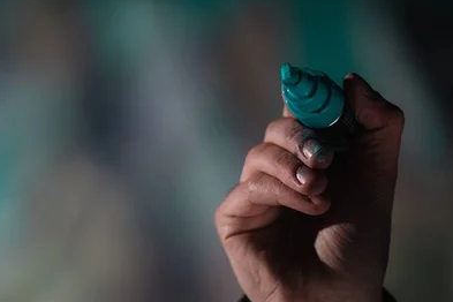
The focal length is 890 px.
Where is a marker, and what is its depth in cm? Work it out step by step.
Pixel: (318, 105)
Endpoints: (282, 63), (350, 142)
Apparent size = √((350 - 282)² + (142 - 63)²) = 104 px
Physical size ≈ 5.3 cm
Distance = focal length · physical size / apparent size = 890 · 5.3 / 104 = 45.4 cm
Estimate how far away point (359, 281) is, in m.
0.52
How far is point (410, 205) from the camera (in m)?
0.68
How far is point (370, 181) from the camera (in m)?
0.51
